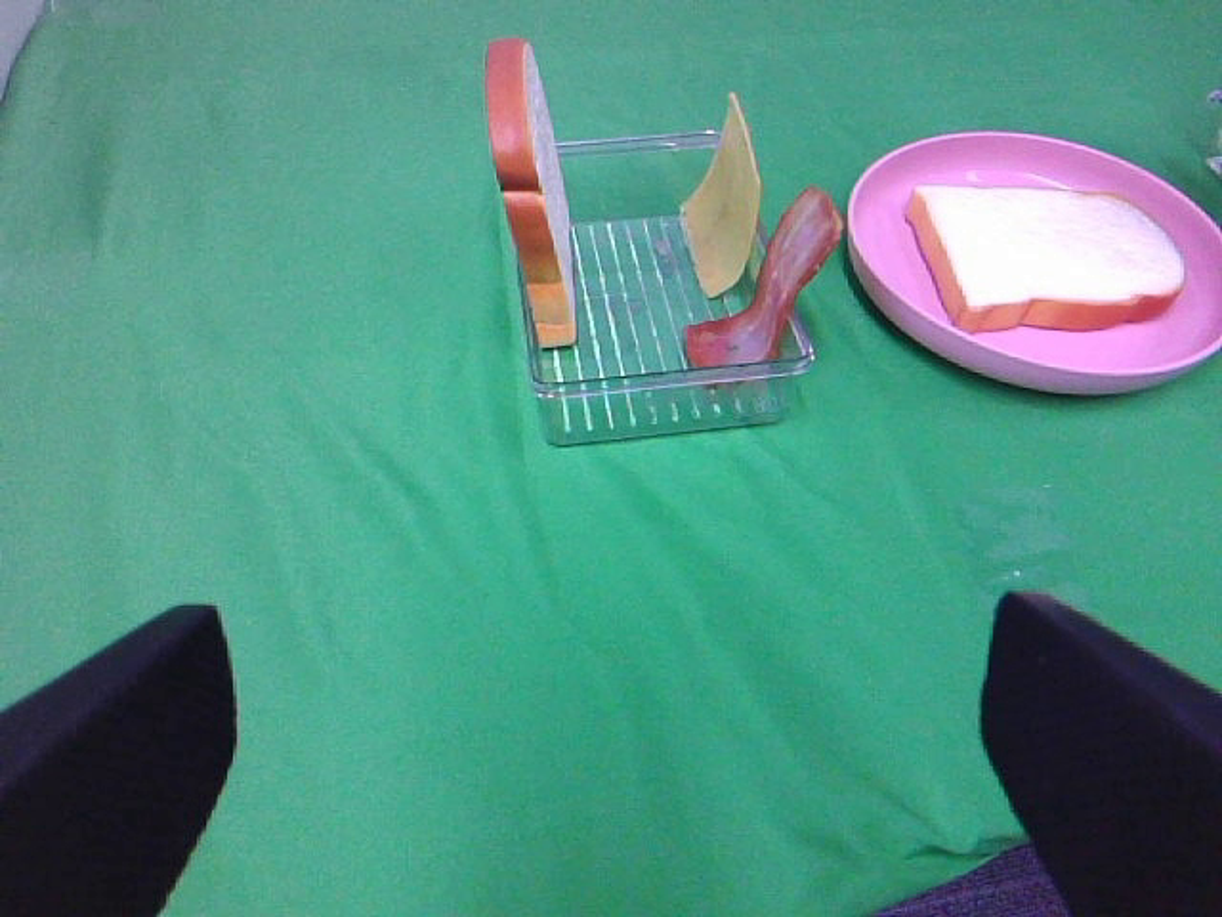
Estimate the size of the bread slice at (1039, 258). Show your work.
Real size: about 13.5 cm
Edge pixels: (925, 258), (1180, 258)
Size in pixels = 1180 - 925 = 255 px
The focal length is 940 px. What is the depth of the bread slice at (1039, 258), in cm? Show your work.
Distance from the camera = focal length * real size / size in pixels = 940 * 13.5 / 255 = 49.8 cm
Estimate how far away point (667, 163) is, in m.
0.608
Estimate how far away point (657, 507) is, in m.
0.442
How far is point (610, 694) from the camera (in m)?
0.382
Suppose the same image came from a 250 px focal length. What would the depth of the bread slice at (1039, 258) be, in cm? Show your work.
Distance from the camera = focal length * real size / size in pixels = 250 * 13.5 / 255 = 13.2 cm
